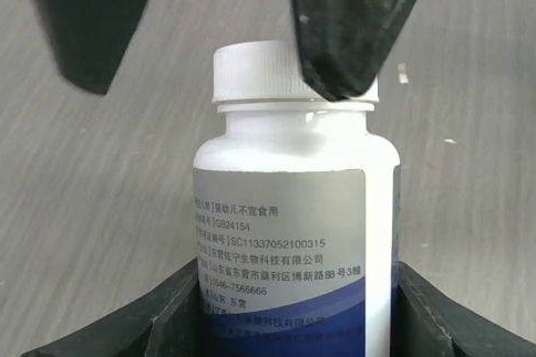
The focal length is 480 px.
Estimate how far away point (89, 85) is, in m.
0.13
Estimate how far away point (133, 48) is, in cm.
49.8
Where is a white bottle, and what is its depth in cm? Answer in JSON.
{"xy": [295, 176], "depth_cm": 9.5}
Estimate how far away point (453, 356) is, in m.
0.08
